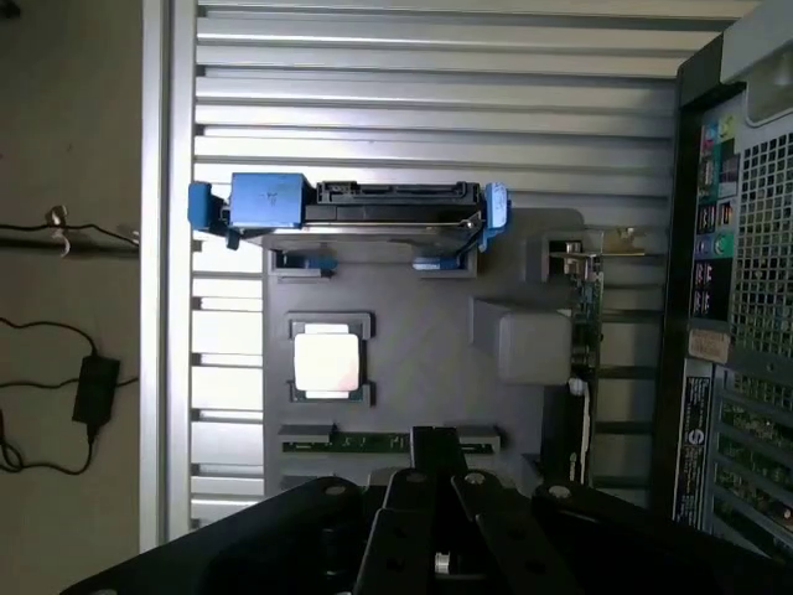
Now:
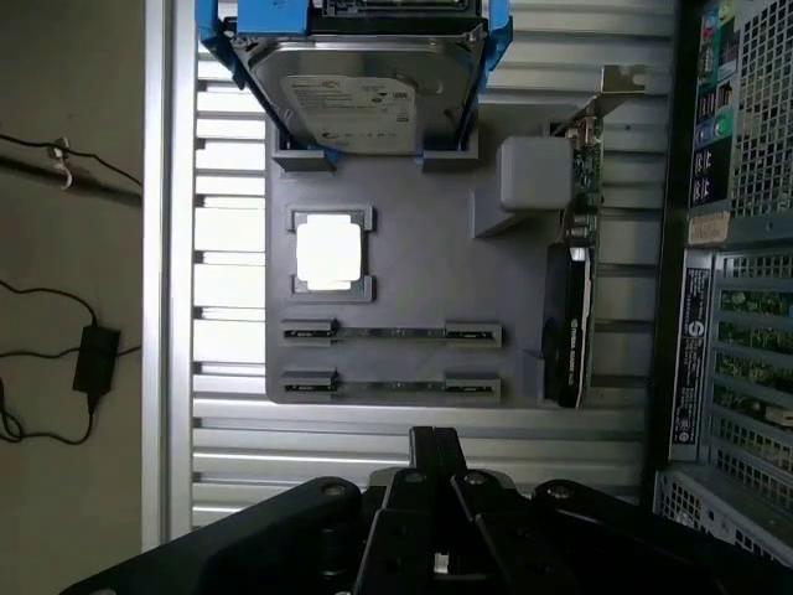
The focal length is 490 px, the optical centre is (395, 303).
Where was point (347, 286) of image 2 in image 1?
[345, 396]
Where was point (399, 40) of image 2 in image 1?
[395, 225]
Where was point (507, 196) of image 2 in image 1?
[504, 374]
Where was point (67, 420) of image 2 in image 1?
[67, 450]
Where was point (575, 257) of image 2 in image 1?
[574, 389]
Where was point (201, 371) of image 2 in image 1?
[199, 471]
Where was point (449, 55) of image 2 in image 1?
[445, 235]
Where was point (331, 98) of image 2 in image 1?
[327, 247]
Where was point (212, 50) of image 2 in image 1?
[205, 228]
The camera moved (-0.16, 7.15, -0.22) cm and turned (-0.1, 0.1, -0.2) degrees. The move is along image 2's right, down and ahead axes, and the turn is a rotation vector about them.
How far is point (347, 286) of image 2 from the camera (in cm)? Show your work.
Same point in image 1: (345, 396)
Lens distortion: small
Corrected for the turn = (345, 396) rotated by (0.1, -0.1, 0.2) degrees = (344, 395)
Parallax in y = 395 - 286 = 109 px
Pixels from centre = 395 - 303 = 92 px
Depth = (focal length × move down - pixels from centre × move ahead) / parallax = (490 × 7.15 - 92 × (-0.22)) / 109 = (3503.5 - (-20.24)) / 109 = 3523.74 / 109 = 32.3 cm
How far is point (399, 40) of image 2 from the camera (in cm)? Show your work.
Same point in image 1: (395, 225)
Lens distortion: small
Corrected for the turn = (395, 225) rotated by (0.1, -0.1, 0.2) degrees = (394, 224)
Parallax in y = 224 - 40 = 184 px
Pixels from centre = 224 - 303 = -79 px
Depth = (focal length × move down - pixels from centre × move ahead) / parallax = (490 × 7.15 - (-79) × (-0.22)) / 184 = (3503.5 - 17.38) / 184 = 3486.12 / 184 = 18.9 cm
